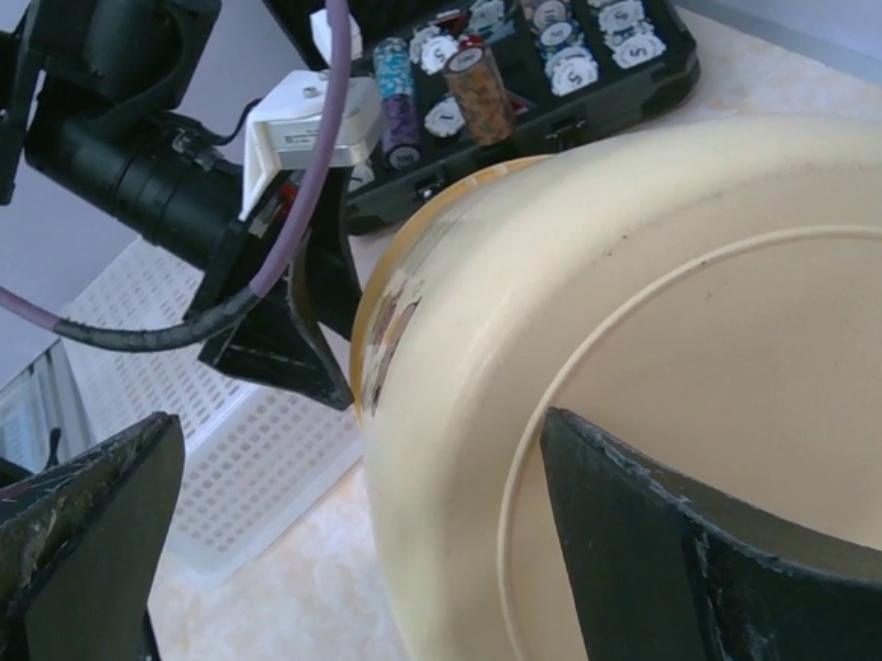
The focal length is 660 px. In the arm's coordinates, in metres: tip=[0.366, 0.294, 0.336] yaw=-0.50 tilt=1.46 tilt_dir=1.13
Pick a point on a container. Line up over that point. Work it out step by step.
Container: at (734, 284)
Where the gripper would land: (386, 443)
Error right in the picture ≈ 0.083 m
Error up in the picture ≈ 0.020 m
Picture right, in the arm's axes = (cos(yaw), sin(yaw)) = (cos(-0.50), sin(-0.50)) = (0.878, -0.479)
Picture up, in the arm's axes = (-sin(yaw), cos(yaw)) = (0.479, 0.878)
Move = error right · picture right + error up · picture up = 0.083 · (0.878, -0.479) + 0.020 · (0.479, 0.878) = (0.082, -0.022) m
Goal = tip + move = (0.366, 0.294) + (0.082, -0.022) = (0.448, 0.272) m
Length of the move = √(0.082² + (-0.022)²) = 0.085 m
Lined up already (within 0.02 m)? 0.085 ≥ 0.02, so no
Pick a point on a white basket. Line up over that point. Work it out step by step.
White basket: at (273, 446)
Where the gripper would land: (386, 443)
Error right in the picture ≈ -0.220 m
Error up in the picture ≈ 0.141 m
Picture right, in the arm's axes = (cos(yaw), sin(yaw)) = (cos(-0.50), sin(-0.50)) = (0.878, -0.479)
Picture up, in the arm's axes = (-sin(yaw), cos(yaw)) = (0.479, 0.878)
Move = error right · picture right + error up · picture up = -0.220 · (0.878, -0.479) + 0.141 · (0.479, 0.878) = (-0.126, 0.229) m
Goal = tip + move = (0.366, 0.294) + (-0.126, 0.229) = (0.240, 0.523) m
Length of the move = √((-0.126)² + 0.229²) = 0.261 m
Lined up already (within 0.02 m)? 0.261 ≥ 0.02, so no
